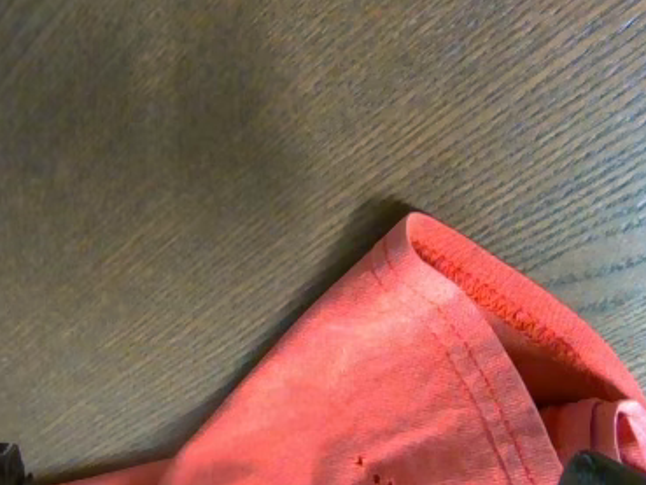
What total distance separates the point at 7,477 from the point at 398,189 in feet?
0.400

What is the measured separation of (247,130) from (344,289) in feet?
0.186

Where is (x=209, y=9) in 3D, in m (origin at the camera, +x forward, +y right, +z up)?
(0.164, -0.033, 0.067)

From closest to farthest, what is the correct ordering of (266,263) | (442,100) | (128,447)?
(442,100) < (266,263) < (128,447)

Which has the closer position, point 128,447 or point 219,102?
point 219,102

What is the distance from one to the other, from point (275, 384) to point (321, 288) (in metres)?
0.039

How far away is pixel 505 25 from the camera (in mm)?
150

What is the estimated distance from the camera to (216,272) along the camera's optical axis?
19.0 centimetres

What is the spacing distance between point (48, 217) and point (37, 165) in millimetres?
19

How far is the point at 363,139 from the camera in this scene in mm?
166

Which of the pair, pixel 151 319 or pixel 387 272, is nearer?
pixel 387 272

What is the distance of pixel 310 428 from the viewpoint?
0.634ft

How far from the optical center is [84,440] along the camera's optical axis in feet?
0.742

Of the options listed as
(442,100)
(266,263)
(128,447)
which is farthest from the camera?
(128,447)

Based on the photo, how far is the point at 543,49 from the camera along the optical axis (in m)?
0.150

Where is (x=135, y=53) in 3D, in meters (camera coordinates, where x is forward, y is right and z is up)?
(0.172, -0.057, 0.058)

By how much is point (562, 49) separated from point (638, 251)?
0.192ft

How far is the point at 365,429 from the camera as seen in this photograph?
0.187m

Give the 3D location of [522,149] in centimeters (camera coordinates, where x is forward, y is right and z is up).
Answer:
(15.9, 5.4, 2.5)

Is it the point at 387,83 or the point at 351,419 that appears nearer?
the point at 387,83

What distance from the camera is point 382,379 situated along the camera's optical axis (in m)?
0.181

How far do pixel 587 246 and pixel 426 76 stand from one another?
6.5 cm

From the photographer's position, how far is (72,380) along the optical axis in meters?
0.217
